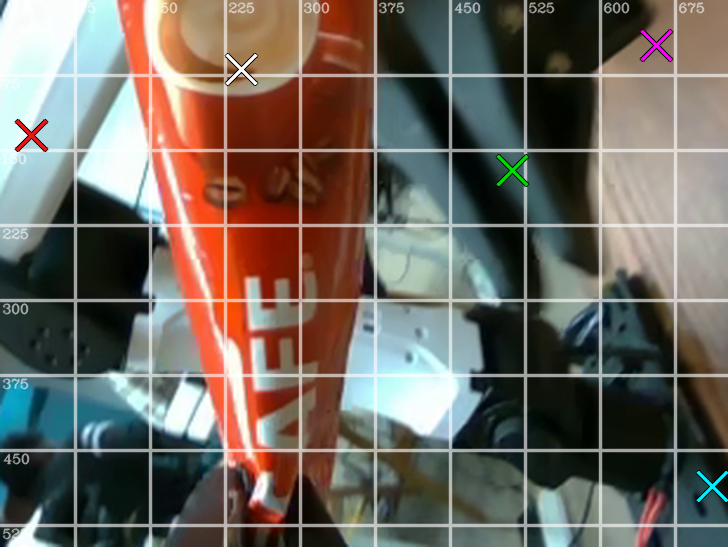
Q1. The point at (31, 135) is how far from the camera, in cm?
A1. 31.4

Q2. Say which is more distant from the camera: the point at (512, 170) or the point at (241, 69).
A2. point at (512, 170)

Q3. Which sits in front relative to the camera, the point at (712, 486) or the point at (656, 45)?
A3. point at (712, 486)

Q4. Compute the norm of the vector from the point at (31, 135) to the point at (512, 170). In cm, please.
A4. 22.4

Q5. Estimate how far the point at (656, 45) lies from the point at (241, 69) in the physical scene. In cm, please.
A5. 72.2

